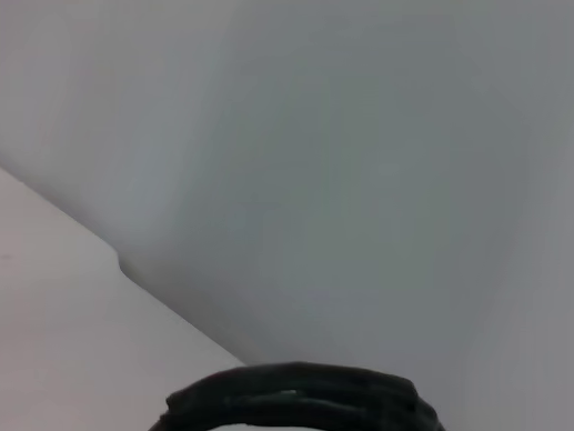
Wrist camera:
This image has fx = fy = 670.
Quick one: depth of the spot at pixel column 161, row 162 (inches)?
about 22.3in
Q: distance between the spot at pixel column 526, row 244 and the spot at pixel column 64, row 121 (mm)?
about 455mm
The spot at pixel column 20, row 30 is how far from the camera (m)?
about 0.685m
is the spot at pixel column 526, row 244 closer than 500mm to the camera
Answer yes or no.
yes
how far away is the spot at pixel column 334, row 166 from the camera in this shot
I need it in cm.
about 45.4cm
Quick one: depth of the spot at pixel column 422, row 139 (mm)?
about 410mm
